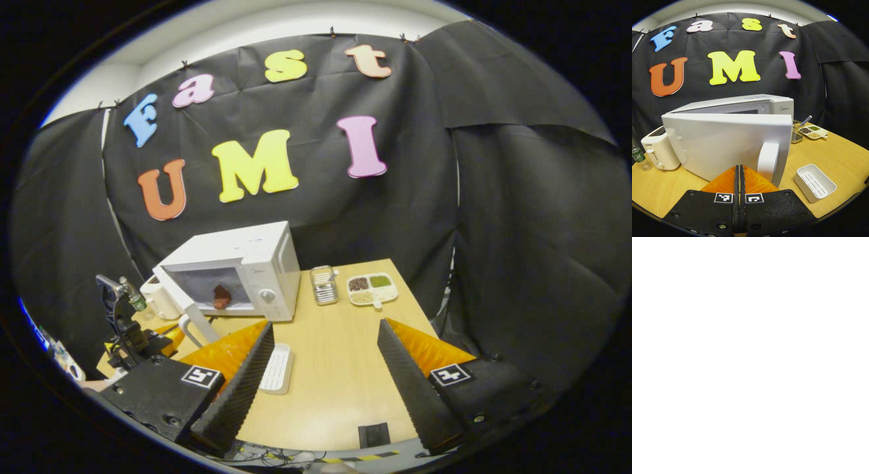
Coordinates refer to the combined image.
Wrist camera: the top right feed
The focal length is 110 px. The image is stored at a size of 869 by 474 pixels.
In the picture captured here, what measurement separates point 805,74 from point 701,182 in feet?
3.357

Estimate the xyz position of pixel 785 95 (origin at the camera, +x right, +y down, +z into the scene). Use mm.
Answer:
(265, -197, 743)

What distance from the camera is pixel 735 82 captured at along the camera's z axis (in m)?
0.641

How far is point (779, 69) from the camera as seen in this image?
691 mm

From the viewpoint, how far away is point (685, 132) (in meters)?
0.180

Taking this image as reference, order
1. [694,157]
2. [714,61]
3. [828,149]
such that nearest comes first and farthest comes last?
1. [694,157]
2. [828,149]
3. [714,61]

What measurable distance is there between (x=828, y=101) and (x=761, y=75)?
70.7cm

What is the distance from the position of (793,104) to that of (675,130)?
320mm

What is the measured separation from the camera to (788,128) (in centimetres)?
11.9

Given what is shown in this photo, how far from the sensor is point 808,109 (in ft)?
2.684

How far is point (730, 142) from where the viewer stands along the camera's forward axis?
0.486ft

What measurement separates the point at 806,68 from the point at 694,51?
90.5 centimetres

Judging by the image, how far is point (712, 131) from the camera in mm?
152

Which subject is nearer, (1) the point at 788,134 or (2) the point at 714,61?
(1) the point at 788,134

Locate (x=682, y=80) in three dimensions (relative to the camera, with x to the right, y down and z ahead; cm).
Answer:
(-42.3, -27.5, 52.4)

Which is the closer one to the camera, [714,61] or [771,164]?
[771,164]

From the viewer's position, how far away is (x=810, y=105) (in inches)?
32.03

